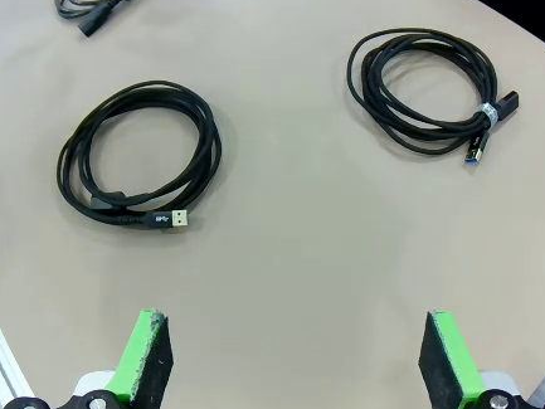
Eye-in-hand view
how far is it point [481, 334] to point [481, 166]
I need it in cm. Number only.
14.3

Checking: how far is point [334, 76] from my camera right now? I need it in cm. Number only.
42.2

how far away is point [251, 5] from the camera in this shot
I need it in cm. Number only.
48.8

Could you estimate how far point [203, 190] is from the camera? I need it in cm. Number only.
37.6

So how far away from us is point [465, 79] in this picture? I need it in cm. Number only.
40.3

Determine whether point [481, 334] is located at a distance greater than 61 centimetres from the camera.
nope

